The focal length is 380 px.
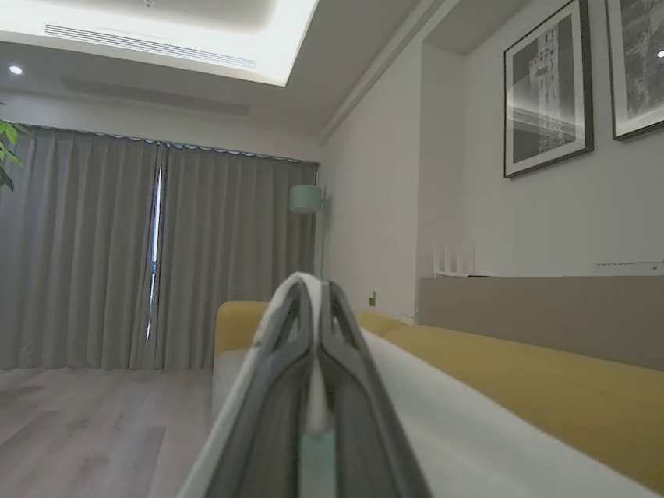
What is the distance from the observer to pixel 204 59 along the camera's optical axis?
8.939 ft

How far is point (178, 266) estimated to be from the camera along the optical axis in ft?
10.940

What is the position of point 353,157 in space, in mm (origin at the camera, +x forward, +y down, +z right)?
(2950, -700, 161)

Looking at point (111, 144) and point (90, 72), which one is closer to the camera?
point (90, 72)

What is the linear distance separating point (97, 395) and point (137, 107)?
244.4 cm

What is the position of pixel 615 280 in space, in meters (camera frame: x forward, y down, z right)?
(1.014, 0.084, 0.741)

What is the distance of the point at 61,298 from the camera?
301.4cm

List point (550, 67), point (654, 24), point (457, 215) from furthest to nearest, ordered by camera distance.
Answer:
point (457, 215) → point (550, 67) → point (654, 24)

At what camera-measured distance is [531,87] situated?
1.669 meters

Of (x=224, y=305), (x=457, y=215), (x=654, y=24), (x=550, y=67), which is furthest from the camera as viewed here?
(x=224, y=305)

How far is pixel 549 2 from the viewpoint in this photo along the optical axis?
1.651m

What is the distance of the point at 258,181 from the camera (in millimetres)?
3655

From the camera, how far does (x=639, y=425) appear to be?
65.6 centimetres

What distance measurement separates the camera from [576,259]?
1429mm

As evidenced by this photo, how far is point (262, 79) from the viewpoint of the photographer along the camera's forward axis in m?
2.919

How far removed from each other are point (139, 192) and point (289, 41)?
181.0 cm

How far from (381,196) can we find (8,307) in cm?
306.1

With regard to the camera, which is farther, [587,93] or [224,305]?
[224,305]

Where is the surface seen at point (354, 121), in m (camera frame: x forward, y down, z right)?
(2.989, -0.979, 0.175)

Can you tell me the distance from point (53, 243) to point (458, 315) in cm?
321.2

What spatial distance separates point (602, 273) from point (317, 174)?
302.6cm

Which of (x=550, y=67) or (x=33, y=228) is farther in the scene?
(x=33, y=228)

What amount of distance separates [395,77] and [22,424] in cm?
285.2
